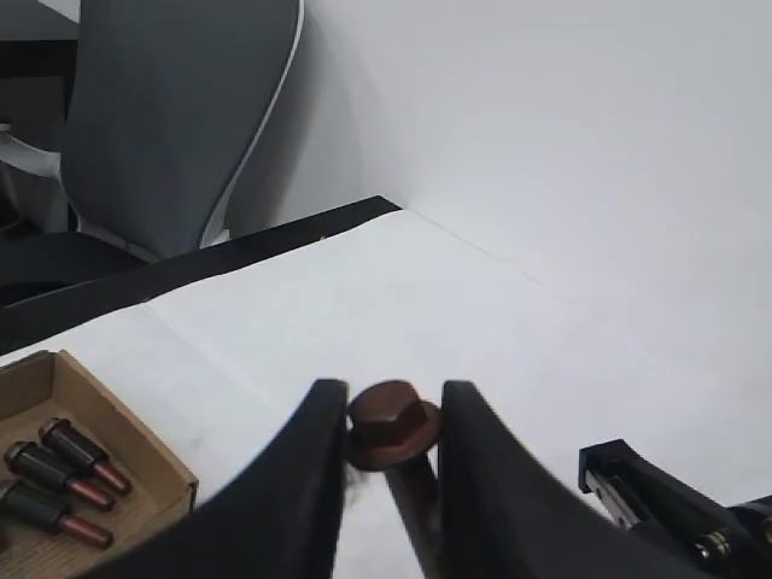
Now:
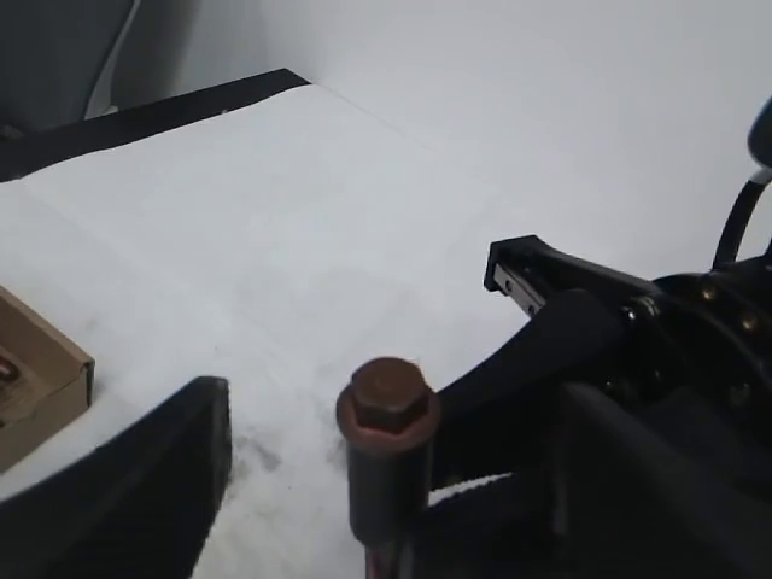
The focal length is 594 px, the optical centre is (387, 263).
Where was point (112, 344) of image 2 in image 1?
[214, 462]
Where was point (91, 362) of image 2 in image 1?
[195, 482]
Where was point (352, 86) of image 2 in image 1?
[440, 211]
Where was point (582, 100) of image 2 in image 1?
[670, 226]
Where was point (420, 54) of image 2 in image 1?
[505, 184]
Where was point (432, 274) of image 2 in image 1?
[520, 400]
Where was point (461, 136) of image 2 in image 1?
[546, 259]
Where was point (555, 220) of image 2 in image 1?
[649, 344]
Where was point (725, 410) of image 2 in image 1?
moved
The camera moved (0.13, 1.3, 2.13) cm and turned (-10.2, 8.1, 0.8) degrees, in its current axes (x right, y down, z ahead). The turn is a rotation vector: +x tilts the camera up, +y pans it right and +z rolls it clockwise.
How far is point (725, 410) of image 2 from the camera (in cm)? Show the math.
In image 1: it moved, so can't triangulate
Depth ≈ 12.8 cm
